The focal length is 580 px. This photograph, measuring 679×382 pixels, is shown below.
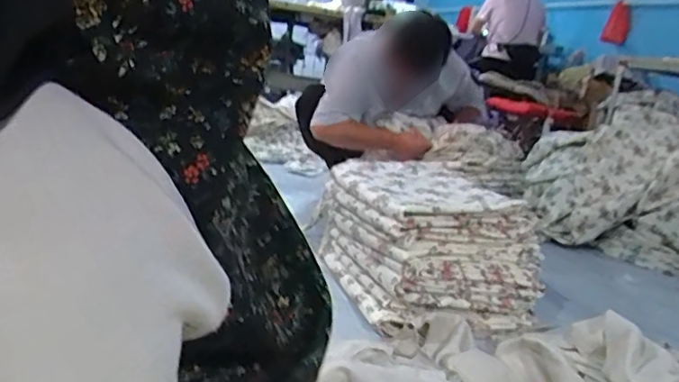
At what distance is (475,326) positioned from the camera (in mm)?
1029

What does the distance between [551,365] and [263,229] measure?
0.632 meters

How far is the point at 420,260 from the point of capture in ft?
3.205

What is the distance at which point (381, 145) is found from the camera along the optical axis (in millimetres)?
1656

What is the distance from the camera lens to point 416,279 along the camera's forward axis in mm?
977

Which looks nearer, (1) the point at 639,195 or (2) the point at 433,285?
(2) the point at 433,285

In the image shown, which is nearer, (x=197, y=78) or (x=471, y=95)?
(x=197, y=78)

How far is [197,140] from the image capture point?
20.5 centimetres

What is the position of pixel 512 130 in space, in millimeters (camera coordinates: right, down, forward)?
(839, -294, 2815)

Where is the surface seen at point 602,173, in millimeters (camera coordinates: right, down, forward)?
(689, -46, 1525)

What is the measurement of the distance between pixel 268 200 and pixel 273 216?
11 millimetres

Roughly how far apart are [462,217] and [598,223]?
2.200ft

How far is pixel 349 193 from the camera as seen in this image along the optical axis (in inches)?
46.90

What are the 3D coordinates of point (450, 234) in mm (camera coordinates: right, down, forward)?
(191, 75, 1000)

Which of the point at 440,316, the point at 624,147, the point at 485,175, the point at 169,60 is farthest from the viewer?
the point at 624,147

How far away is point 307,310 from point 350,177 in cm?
92.7

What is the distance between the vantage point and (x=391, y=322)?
3.285 feet

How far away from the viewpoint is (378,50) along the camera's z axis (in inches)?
73.10

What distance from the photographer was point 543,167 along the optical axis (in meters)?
1.798

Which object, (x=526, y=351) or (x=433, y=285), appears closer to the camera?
(x=526, y=351)

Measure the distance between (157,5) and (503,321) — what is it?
983mm

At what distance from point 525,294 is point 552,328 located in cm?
8.3

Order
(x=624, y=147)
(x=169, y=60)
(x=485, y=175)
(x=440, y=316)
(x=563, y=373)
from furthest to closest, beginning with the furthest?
(x=624, y=147)
(x=485, y=175)
(x=440, y=316)
(x=563, y=373)
(x=169, y=60)
